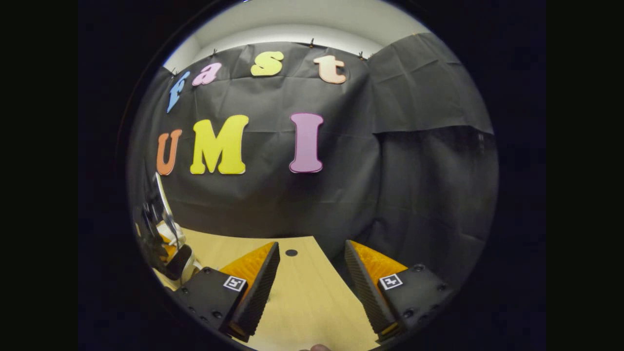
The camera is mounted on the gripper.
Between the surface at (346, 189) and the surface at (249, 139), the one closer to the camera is the surface at (249, 139).
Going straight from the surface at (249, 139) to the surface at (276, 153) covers 0.153 meters.
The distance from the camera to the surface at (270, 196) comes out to 0.744 meters.
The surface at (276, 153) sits 0.714 meters from the camera.
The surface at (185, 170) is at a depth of 0.647 meters.
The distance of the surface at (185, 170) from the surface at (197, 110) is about 0.377 meters.
